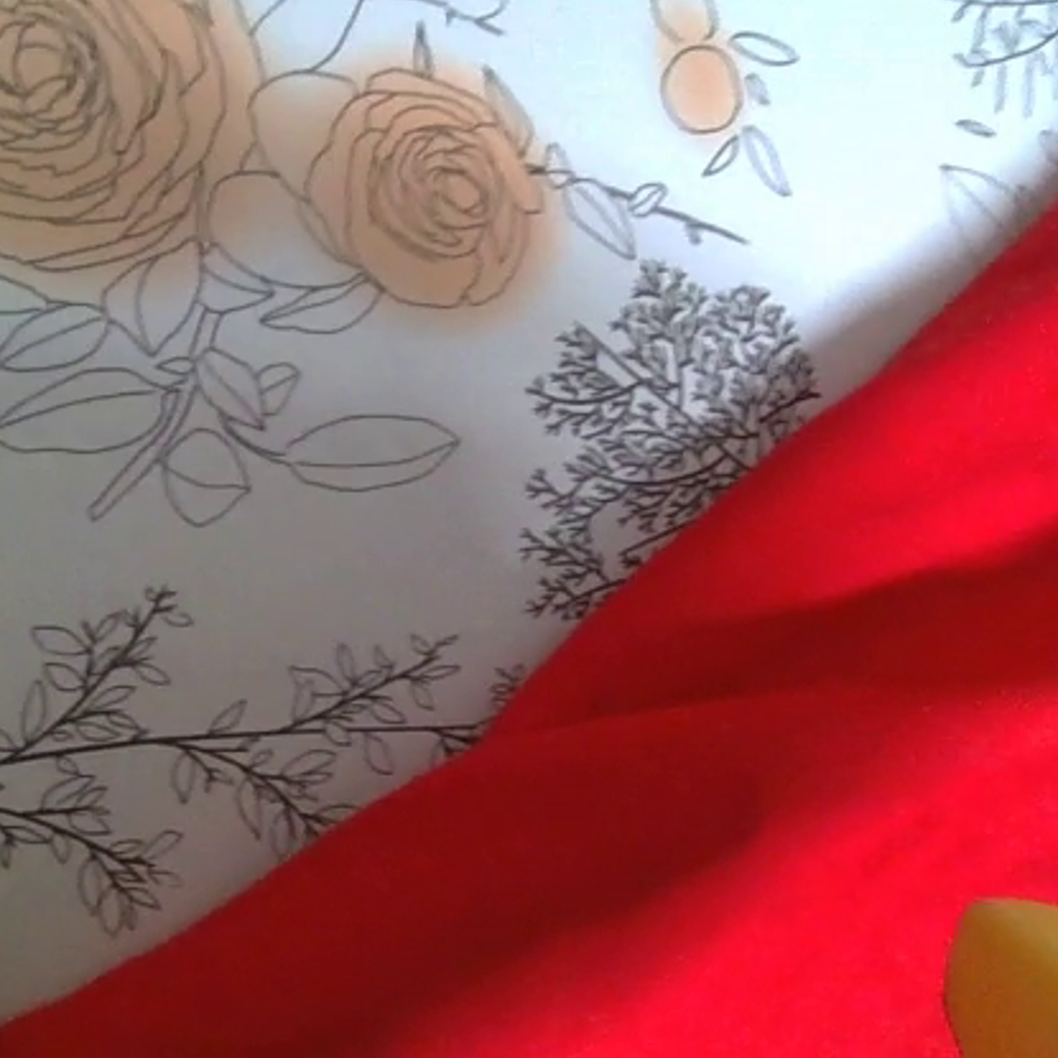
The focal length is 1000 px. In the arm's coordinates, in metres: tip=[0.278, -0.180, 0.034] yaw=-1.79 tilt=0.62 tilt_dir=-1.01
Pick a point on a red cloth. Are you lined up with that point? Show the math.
Red cloth: at (628, 957)
Spot straight below the gripper: (412, 917)
Offset right in the image ≈ 0.022 m
Offset up in the image ≈ -0.006 m
Image right, in the arm's axes = (cos(yaw), sin(yaw)) = (cos(-1.79), sin(-1.79)) = (-0.217, -0.976)
Image up, in the arm's axes = (-sin(yaw), cos(yaw)) = (0.976, -0.217)
Move = offset right * image right + offset up * image up = 0.022 * (-0.217, -0.976) + (-0.006) * (0.976, -0.217) = (-0.011, -0.020) m
New position = tip + move = (0.278, -0.180) + (-0.011, -0.020) = (0.267, -0.200) m
Distance to move = sqrt((-0.011)^2 + (-0.020)^2) = 0.023 m
Lined up (within 0.02 m)? 0.023 >= 0.02, so no
